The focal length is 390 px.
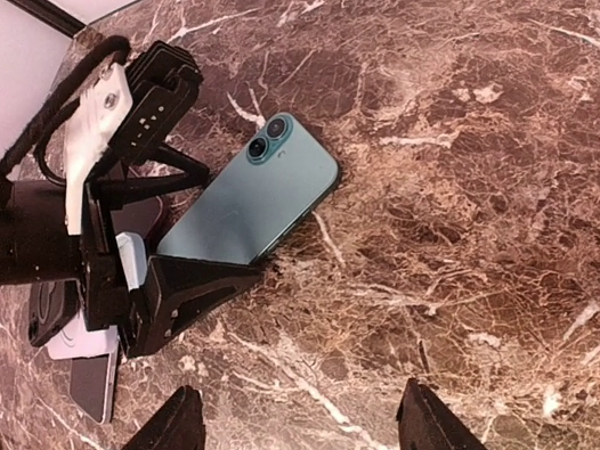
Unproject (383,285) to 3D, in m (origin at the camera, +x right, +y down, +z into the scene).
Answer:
(0.044, 0.032, 0.200)

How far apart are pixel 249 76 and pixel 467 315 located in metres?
0.229

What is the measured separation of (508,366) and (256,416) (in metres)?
0.147

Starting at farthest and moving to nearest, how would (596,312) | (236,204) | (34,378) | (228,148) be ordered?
(34,378) → (228,148) → (236,204) → (596,312)

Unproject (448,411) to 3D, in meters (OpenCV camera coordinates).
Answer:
(0.033, 0.043, 0.077)

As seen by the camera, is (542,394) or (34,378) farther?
(34,378)

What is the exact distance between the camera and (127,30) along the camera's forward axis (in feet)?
1.419

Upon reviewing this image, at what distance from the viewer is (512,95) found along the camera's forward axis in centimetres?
18.5

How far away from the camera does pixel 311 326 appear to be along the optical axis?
21.6cm

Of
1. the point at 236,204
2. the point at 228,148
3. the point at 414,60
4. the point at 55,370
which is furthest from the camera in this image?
the point at 55,370

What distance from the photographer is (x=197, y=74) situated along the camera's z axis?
15.0 centimetres

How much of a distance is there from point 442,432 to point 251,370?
175mm

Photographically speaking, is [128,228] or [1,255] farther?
[128,228]

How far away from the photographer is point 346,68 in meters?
0.244

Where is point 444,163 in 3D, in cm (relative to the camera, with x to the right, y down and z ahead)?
(7.7, -3.3, 19.8)

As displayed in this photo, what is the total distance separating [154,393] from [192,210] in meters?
0.143

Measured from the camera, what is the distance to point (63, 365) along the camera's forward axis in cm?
33.8

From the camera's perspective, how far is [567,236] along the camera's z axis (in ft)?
0.518

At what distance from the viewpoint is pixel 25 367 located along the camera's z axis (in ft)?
1.268

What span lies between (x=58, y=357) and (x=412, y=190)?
0.347 meters

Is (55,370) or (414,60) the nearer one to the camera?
(414,60)

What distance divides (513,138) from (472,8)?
0.096 meters

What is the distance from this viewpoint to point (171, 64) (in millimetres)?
145
